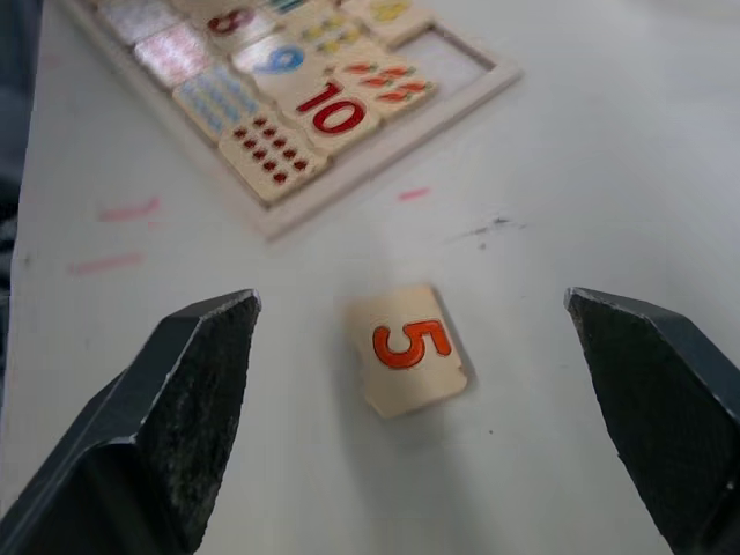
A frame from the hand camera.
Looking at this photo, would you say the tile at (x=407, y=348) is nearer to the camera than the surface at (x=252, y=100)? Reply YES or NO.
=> YES
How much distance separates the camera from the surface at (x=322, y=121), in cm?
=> I'd say 17.2 cm.
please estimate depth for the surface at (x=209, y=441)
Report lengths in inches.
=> 2.9 in, roughly.
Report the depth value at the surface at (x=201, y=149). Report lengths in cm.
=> 17.2 cm from the camera.
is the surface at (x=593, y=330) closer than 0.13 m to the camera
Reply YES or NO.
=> YES
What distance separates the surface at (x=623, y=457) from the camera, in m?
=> Depth: 0.081 m.
